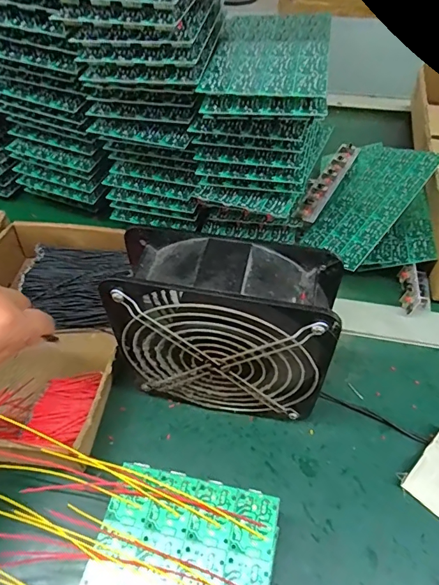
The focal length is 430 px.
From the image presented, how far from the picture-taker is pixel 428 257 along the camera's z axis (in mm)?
444

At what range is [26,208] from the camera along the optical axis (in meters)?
0.580

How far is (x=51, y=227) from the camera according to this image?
45.5 cm

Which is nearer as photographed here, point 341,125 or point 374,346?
point 374,346

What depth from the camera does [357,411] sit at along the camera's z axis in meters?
0.364

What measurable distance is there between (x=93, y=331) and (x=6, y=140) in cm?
27.3

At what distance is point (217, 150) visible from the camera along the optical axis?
41.7 cm

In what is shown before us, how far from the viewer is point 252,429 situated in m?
0.355

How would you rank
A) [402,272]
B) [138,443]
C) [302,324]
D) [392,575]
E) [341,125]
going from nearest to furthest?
1. [302,324]
2. [392,575]
3. [138,443]
4. [402,272]
5. [341,125]

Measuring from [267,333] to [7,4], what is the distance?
1.214ft

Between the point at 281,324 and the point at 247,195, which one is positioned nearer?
the point at 281,324

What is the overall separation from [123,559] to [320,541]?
0.455ft

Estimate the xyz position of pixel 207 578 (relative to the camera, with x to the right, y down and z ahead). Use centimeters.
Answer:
(-0.7, 16.3, 24.4)

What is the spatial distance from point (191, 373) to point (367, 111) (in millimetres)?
604

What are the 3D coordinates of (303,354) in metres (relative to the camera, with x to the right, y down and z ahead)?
(0.053, 0.039, 0.271)

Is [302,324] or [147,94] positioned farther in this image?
[147,94]

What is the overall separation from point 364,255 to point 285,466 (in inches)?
8.44

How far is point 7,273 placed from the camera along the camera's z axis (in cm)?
46.2

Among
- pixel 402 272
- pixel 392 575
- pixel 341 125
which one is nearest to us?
pixel 392 575

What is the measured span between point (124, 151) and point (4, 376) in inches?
10.14

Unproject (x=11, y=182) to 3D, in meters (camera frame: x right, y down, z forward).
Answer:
(-0.267, -0.142, 0.553)

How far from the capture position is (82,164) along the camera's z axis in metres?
0.486

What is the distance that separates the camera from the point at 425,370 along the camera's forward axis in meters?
0.389
